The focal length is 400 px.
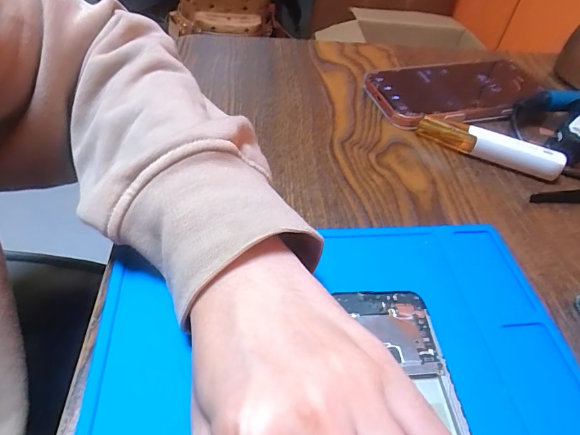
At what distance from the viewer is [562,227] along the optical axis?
0.264 metres

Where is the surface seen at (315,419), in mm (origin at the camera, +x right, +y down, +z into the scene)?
(7, 56, 110)

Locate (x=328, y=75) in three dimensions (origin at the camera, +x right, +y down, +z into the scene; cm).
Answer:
(3.7, -13.6, 38.1)

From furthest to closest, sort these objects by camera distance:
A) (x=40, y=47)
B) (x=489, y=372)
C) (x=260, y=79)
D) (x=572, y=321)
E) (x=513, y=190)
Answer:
1. (x=260, y=79)
2. (x=513, y=190)
3. (x=40, y=47)
4. (x=572, y=321)
5. (x=489, y=372)

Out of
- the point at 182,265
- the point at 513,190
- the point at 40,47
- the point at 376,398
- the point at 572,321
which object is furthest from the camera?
the point at 513,190

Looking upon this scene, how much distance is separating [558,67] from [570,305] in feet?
1.022

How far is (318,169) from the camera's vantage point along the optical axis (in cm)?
28.5

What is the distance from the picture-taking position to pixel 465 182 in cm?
28.8

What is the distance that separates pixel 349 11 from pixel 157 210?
3.121 ft

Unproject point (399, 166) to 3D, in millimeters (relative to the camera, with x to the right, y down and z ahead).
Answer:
(82, -38, 295)

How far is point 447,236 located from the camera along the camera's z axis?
0.811 feet

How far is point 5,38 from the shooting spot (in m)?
0.225

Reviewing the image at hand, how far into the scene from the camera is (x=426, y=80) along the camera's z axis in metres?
0.374

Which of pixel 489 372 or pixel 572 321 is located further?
pixel 572 321

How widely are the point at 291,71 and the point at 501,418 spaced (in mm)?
319

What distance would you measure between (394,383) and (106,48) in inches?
10.00

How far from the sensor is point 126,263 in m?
0.212

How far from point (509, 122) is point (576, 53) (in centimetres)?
13.3

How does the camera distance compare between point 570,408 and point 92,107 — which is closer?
point 570,408

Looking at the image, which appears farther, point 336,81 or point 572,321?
point 336,81

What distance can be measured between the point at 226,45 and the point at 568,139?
317mm

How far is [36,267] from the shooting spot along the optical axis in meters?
0.409

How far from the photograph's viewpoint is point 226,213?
0.570 feet
